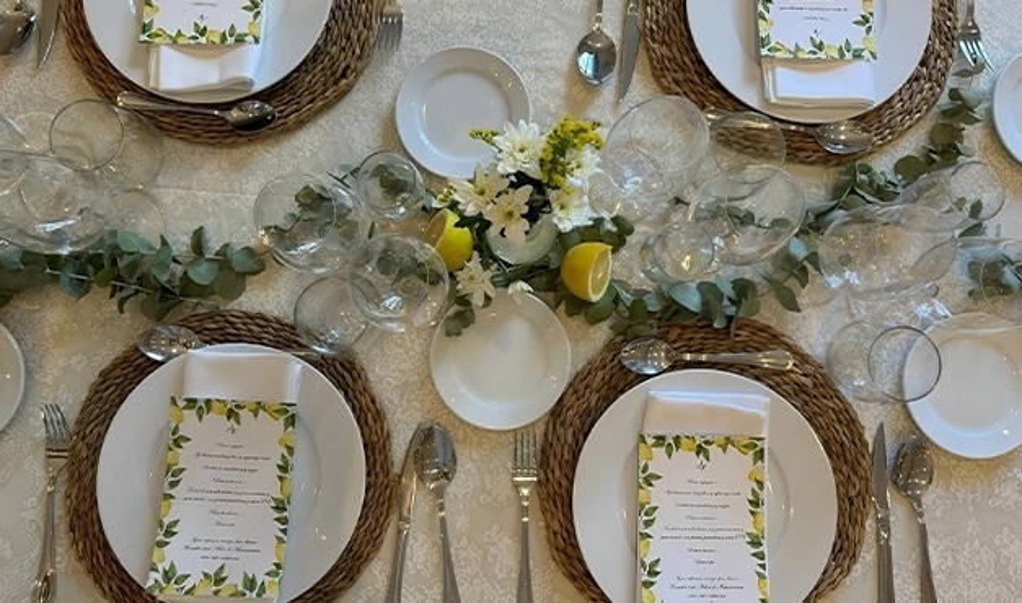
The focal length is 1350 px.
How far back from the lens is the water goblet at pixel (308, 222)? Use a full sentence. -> From where the picture was taken, the water goblet at pixel (308, 222) is about 142 cm away.
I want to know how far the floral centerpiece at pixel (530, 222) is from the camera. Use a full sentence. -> The depth of the floral centerpiece at pixel (530, 222) is 143 cm.
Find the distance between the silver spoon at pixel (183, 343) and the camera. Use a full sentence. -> The distance from the camera to the silver spoon at pixel (183, 343) is 144 cm.
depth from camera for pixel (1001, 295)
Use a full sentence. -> Relative to the camera, pixel (1001, 295) sits at a depth of 150 cm.
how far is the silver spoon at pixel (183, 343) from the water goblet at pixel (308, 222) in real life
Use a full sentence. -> From the water goblet at pixel (308, 222) to the silver spoon at pixel (183, 343) it is 19 cm.
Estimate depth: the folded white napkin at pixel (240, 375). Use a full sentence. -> Seen from the camera, the folded white napkin at pixel (240, 375) lies at a depth of 142 cm.
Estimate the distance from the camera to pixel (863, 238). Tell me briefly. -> Pixel (863, 238) appears at a camera distance of 150 cm.
